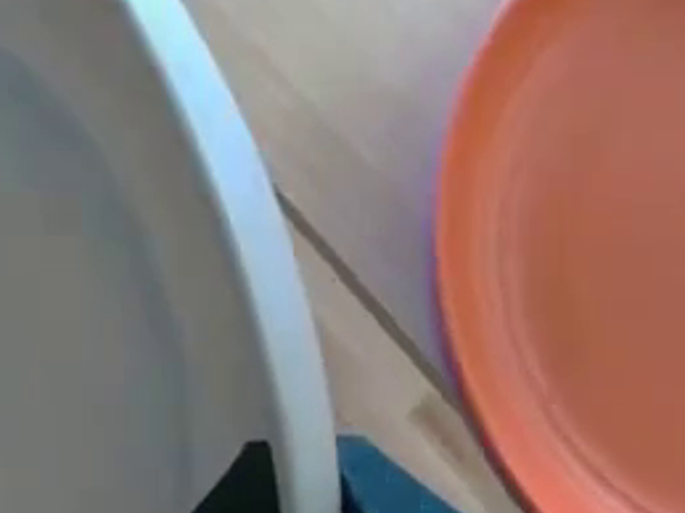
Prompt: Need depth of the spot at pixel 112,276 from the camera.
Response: 12.5cm or so.

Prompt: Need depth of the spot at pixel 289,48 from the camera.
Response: 25.0cm or so.

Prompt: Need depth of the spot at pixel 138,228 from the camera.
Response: 12.0cm or so.

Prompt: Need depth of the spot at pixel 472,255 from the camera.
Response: 22.3cm or so.

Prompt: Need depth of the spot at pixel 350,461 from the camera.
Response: 9.4cm or so.

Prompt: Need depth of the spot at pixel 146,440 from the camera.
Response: 12.6cm or so.

